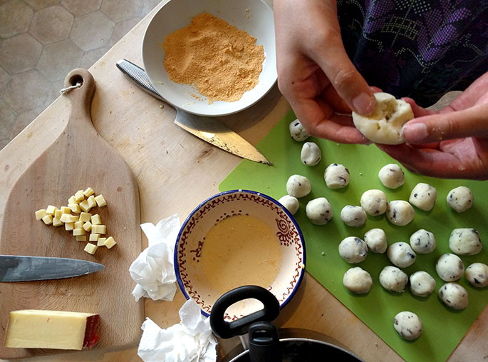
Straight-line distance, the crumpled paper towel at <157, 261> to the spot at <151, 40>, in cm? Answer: Straight line: 28.5 cm.
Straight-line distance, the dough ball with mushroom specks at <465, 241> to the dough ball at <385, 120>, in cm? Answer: Straight line: 20.8 cm.
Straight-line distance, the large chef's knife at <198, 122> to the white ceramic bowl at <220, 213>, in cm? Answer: Straight line: 13.0 cm.
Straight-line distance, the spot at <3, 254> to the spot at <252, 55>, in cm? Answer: Straight line: 41.3 cm.
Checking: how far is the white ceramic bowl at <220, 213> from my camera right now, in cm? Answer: Close to 62.5 cm.
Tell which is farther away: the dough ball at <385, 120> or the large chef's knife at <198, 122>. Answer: The large chef's knife is farther.
